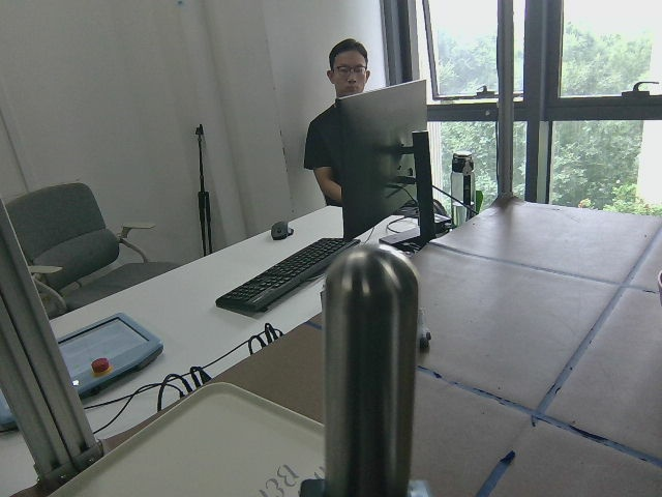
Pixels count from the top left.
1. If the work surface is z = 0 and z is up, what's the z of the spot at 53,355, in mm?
159 millimetres
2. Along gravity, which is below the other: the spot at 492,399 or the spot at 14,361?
The spot at 492,399
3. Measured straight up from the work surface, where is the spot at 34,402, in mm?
117 millimetres
